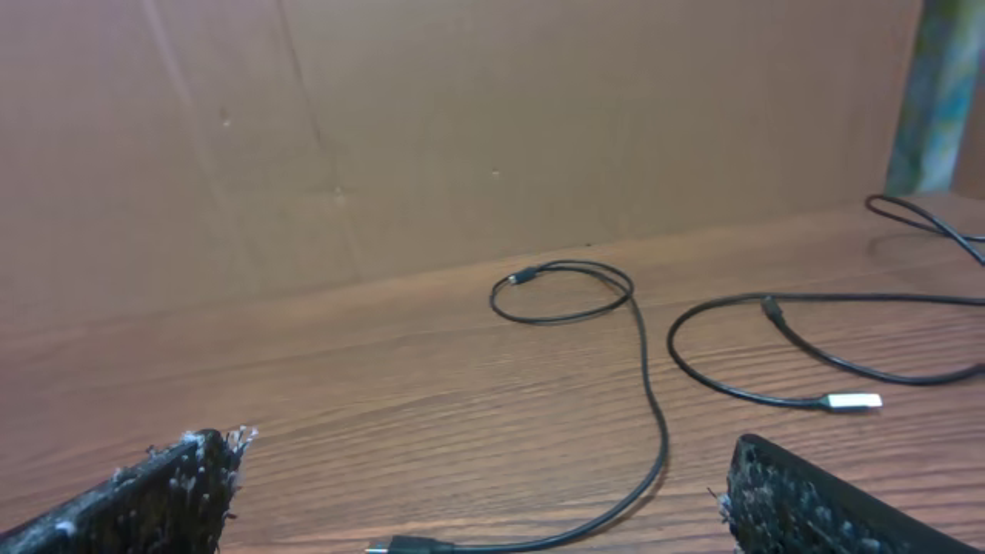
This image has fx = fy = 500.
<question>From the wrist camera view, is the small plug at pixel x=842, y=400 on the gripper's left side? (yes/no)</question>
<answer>no</answer>
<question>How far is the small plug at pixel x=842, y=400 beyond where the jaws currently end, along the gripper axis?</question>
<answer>approximately 18.8 centimeters</answer>
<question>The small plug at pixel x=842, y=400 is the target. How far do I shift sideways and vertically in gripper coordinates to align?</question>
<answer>right by 22.9 centimeters, down by 13.7 centimeters</answer>
